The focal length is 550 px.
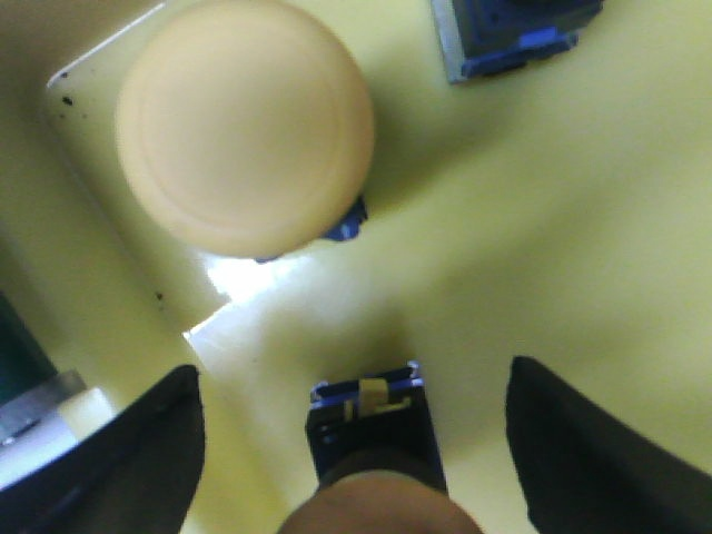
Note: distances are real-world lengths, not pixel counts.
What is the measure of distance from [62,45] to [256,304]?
9.0cm

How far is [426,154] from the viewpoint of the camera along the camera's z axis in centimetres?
16.1

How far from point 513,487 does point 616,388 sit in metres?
0.042

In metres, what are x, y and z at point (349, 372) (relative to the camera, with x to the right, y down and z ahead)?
(-0.001, 0.035, 0.164)

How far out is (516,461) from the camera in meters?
0.111

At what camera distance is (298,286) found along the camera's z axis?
163mm

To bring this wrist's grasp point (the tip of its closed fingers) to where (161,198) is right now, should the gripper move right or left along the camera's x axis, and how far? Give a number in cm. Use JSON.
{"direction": "left", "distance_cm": 3.3}

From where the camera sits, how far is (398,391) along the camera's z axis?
14.0 centimetres

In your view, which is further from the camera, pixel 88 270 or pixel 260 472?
pixel 260 472

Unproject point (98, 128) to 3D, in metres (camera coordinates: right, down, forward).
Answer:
(-0.074, -0.037, 0.161)

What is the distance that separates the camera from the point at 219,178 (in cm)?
8.4

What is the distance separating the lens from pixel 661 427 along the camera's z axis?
16.2 cm

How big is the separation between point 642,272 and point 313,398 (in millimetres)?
101

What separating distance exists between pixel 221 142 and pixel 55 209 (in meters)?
0.084

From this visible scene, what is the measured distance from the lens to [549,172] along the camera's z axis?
0.526ft

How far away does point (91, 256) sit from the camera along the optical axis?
0.148 meters

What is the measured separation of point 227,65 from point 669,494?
0.083 meters

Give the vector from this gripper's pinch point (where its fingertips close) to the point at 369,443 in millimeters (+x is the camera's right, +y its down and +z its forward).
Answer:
(1, 12, 12)

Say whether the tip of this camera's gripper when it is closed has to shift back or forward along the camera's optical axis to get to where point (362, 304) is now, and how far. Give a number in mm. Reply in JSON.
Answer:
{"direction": "forward", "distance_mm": 47}

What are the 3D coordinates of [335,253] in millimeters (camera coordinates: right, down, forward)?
(-5, 0, 163)

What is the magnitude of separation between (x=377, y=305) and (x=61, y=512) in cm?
10.8

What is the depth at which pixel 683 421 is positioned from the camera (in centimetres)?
16.2

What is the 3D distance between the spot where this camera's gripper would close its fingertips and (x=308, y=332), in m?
0.051
